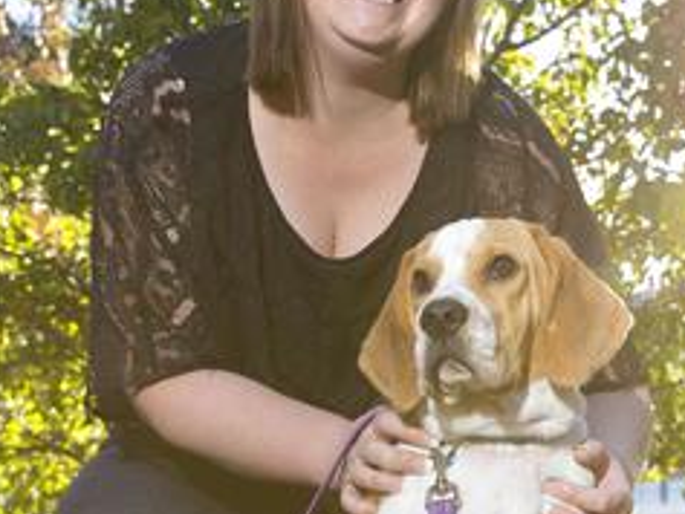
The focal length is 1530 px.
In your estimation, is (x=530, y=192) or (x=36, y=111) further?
(x=36, y=111)

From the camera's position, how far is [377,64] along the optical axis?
3235 mm

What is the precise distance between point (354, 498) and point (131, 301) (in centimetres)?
77

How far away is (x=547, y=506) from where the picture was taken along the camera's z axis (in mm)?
2653

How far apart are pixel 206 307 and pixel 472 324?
88cm

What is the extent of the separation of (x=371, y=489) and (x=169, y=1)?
6.53m

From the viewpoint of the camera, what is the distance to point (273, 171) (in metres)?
3.35

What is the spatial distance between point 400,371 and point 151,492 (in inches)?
33.7

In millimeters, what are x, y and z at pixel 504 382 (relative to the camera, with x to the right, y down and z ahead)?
(279, 217, 2623)

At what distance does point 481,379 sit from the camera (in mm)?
2591

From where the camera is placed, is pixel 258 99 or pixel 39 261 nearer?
pixel 258 99

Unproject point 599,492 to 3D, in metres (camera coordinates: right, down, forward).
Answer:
(0.45, 0.42, 2.68)

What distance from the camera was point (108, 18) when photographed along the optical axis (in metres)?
9.53

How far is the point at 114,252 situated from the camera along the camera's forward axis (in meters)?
3.34

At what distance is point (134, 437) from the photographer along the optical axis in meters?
3.53

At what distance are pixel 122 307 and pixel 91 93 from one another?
6.42 meters

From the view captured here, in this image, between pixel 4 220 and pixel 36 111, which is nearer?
pixel 36 111

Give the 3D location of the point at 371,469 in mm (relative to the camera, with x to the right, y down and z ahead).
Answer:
(52, 374, 2705)

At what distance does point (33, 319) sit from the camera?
10064 mm

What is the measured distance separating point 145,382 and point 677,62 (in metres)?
5.55

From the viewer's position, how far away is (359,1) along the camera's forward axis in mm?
3092

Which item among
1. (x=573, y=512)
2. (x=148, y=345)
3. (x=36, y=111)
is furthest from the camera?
(x=36, y=111)

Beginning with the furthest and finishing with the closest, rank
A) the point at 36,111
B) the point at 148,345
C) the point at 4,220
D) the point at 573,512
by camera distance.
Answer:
the point at 4,220
the point at 36,111
the point at 148,345
the point at 573,512
